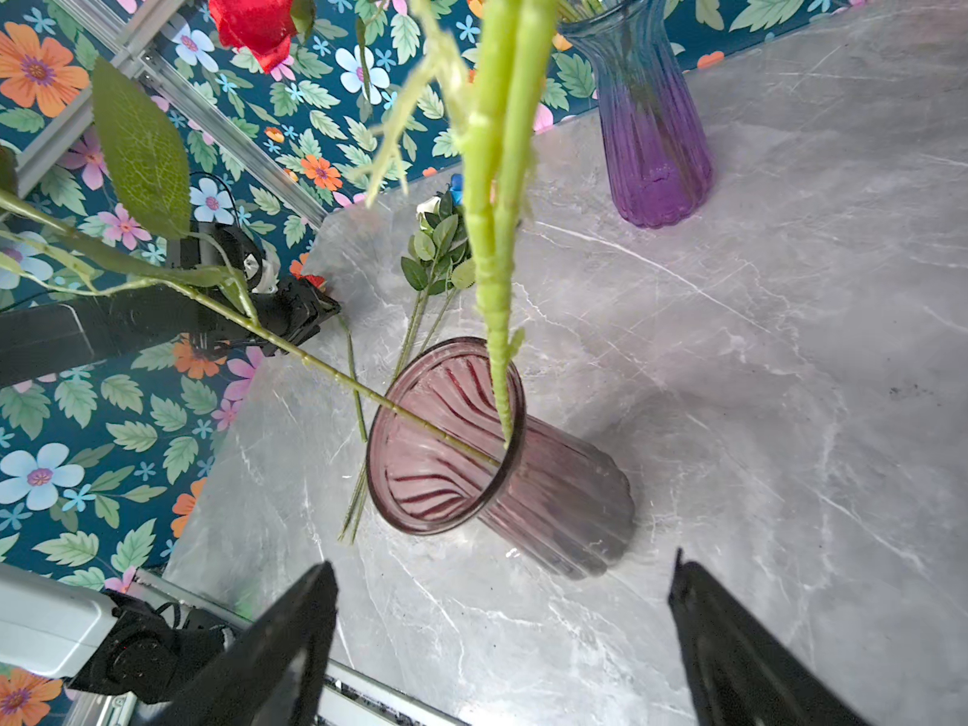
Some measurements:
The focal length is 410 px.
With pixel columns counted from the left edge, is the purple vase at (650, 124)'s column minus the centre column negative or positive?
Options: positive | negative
positive
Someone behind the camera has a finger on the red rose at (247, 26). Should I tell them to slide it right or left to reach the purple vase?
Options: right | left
right
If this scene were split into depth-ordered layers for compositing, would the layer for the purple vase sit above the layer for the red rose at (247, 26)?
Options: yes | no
no
